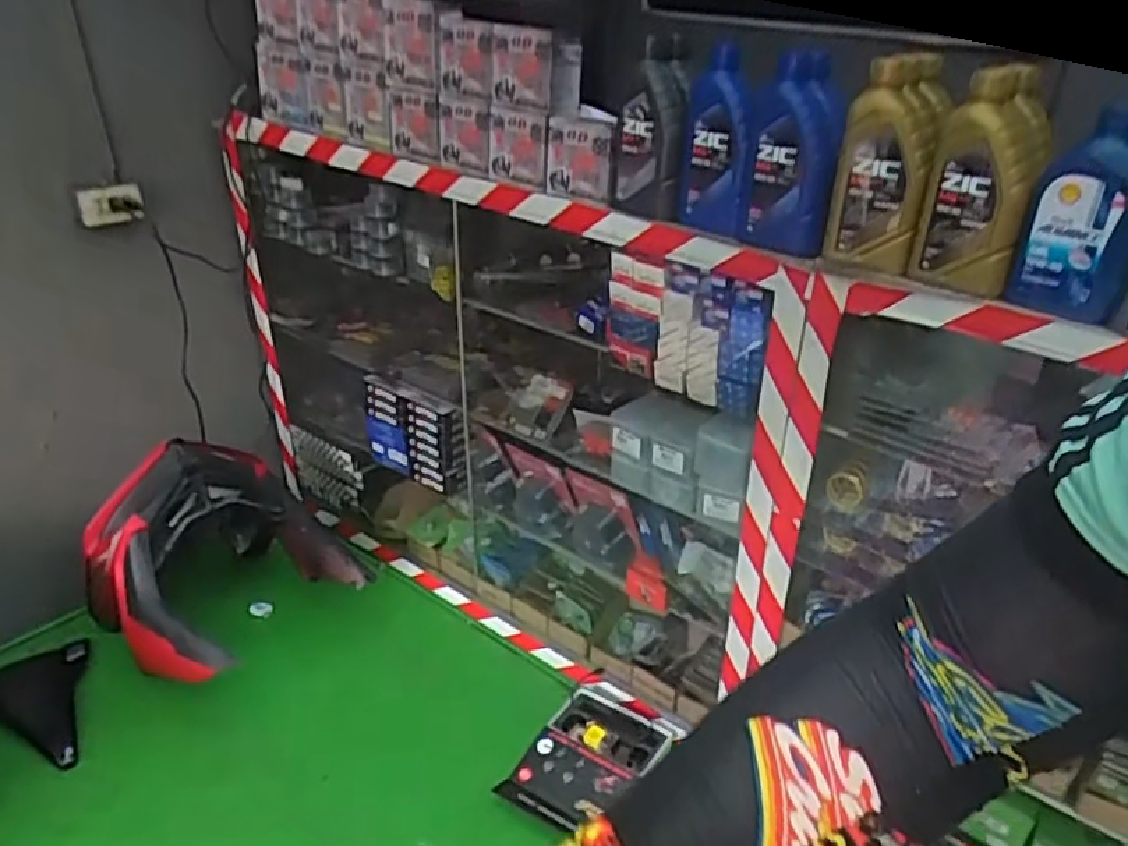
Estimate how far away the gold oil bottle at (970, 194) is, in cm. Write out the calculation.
Edges: (1018, 61), (958, 292)
True size ≈ 27.7 cm
Size in pixels = √((1018 - 958)² + (292 - 61)²) = 239 px
Focal length ≈ 850 px
Depth = focal length × true size / size in pixels = 850 × 27.7 / 239 = 98.5 cm
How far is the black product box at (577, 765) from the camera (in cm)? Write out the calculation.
Edges: (638, 700), (539, 816)
True size ≈ 29.0 cm
Size in pixels = √((638 - 539)² + (816 - 700)²) = 153 px
Depth = focal length × true size / size in pixels = 850 × 29.0 / 153 = 161.1 cm
